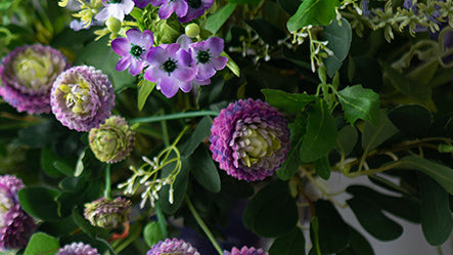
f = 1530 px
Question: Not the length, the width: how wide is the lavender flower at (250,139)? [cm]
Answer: 5.0

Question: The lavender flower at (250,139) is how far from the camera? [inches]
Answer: 36.5

